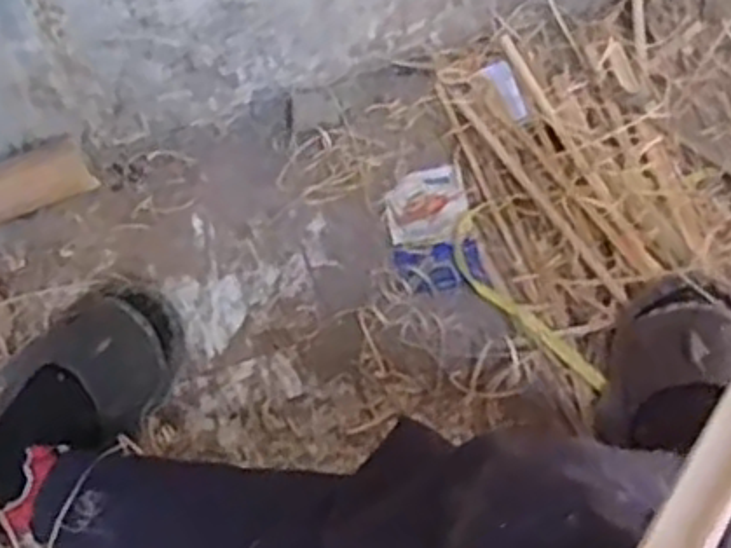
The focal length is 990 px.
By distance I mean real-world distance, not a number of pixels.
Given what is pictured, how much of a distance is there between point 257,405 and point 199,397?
0.06 metres

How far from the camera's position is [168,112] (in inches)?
45.35

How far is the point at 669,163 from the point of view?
1.14 m

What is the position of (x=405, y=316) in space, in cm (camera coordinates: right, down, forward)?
(4.3, 4.5, 105.3)

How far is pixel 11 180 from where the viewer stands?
108.6 cm

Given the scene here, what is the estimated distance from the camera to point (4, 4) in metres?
0.94

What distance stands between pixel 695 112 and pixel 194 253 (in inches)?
24.25

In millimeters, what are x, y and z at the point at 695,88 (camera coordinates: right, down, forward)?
(399, -225, 1213)

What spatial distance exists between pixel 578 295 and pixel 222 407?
39.3 cm

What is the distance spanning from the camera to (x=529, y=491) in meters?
0.47

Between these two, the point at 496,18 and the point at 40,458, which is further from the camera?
the point at 496,18

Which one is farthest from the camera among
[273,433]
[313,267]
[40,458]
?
[313,267]

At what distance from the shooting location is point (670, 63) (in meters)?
1.23

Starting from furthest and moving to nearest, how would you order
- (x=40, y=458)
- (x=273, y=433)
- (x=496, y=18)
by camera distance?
(x=496, y=18) > (x=273, y=433) > (x=40, y=458)

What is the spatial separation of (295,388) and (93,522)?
30.1cm

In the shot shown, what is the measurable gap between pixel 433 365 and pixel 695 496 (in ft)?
2.12

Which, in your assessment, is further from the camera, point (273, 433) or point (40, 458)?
point (273, 433)

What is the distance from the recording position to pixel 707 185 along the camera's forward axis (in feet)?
3.70

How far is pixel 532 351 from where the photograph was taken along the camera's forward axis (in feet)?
3.39

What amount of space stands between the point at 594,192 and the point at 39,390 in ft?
2.02

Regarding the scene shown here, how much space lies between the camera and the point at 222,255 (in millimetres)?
1104

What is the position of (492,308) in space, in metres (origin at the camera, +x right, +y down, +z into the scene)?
(0.136, 0.036, 1.066)

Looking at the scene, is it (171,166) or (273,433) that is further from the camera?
(171,166)
